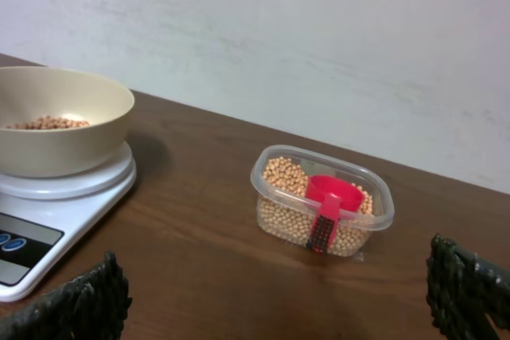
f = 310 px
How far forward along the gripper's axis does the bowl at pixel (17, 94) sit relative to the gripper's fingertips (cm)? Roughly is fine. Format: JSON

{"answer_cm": 28}

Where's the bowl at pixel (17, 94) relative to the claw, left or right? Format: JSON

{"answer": "left"}

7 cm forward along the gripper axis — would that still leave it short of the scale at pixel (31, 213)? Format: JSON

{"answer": true}

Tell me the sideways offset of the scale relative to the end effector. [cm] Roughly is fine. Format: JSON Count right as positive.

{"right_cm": -22}

